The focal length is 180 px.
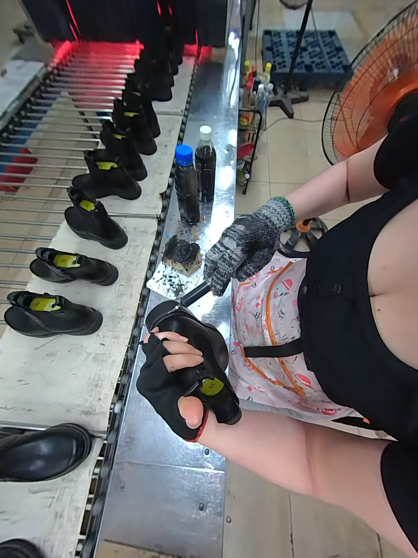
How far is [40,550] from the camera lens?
0.344m

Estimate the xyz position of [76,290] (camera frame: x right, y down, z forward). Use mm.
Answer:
(-396, 33, 548)

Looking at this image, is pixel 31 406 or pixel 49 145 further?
pixel 49 145

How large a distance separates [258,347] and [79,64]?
1.822 metres

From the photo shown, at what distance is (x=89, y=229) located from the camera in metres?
0.564

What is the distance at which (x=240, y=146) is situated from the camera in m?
1.318

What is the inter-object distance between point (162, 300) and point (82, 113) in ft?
3.686

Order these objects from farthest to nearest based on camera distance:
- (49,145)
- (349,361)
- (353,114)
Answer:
(49,145) > (353,114) > (349,361)

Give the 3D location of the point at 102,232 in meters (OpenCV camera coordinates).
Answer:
(-0.322, -0.139, 0.553)

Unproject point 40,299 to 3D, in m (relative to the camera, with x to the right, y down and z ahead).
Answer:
(-0.374, 0.046, 0.405)

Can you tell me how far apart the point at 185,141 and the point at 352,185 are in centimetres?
77.3

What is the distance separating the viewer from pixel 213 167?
1.750 ft

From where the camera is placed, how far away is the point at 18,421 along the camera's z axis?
428mm

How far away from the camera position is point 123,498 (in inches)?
13.91

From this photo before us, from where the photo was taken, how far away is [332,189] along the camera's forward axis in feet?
1.052

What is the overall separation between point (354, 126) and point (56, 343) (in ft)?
4.139

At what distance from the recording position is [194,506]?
1.160ft

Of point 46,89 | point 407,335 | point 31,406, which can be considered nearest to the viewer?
point 407,335

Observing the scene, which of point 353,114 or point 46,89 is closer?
point 353,114

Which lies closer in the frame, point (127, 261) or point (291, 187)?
point (127, 261)

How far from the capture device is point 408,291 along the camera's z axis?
0.170m

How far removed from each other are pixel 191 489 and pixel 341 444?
0.325 meters

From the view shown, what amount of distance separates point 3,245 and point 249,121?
1.402 m
